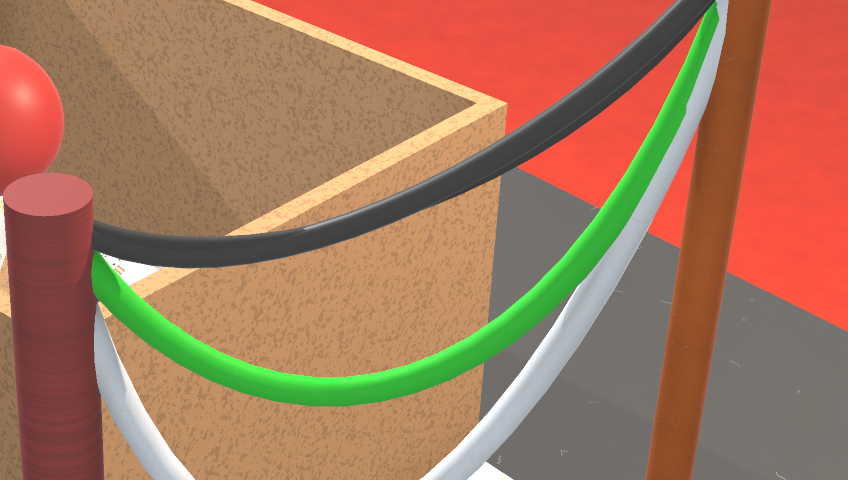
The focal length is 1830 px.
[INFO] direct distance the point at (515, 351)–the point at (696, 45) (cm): 58.6
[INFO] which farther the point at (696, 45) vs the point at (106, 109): point at (106, 109)
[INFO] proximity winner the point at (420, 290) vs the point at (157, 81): point at (420, 290)
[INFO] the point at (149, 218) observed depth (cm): 113.8
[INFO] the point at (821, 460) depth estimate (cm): 105.2
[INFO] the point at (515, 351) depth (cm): 112.9
